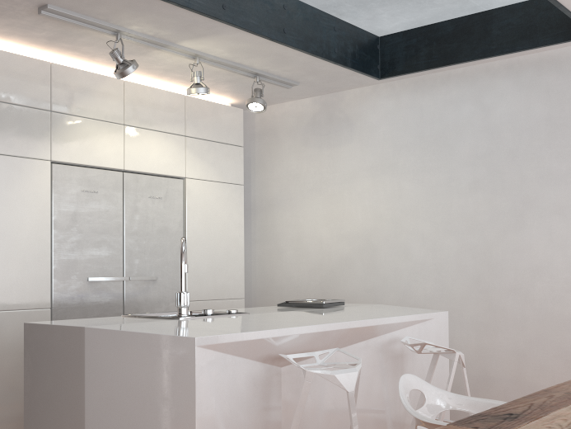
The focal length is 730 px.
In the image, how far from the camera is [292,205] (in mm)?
5933

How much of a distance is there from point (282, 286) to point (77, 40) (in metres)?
2.55

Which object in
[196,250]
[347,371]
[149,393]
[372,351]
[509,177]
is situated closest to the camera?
[149,393]

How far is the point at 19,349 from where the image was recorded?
4.32 meters

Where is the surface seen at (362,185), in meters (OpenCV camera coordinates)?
(0.58, -0.22, 5.51)

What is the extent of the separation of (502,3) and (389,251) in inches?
71.9

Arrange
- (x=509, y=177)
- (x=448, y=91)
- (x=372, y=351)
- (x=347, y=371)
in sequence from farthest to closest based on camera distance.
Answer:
(x=448, y=91) → (x=509, y=177) → (x=372, y=351) → (x=347, y=371)

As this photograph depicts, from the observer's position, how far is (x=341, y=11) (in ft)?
15.8

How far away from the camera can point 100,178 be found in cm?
487

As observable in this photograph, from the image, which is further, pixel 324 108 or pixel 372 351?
pixel 324 108

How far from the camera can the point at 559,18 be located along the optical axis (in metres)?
4.51

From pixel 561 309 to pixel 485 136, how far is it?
124 cm

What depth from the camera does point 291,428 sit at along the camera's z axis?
3.07m

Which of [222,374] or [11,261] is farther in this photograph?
[11,261]

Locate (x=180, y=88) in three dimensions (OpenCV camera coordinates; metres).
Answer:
(-0.79, -0.94, 5.57)

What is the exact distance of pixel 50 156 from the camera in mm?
4587

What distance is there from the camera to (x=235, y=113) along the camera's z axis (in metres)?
5.90

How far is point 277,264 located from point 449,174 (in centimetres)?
167

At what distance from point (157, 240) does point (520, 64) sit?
107 inches

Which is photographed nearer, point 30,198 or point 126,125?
point 30,198

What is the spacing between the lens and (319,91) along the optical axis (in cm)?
570

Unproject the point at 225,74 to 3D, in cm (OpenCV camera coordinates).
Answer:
(-42, -98, 519)

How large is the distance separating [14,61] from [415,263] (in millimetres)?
2939
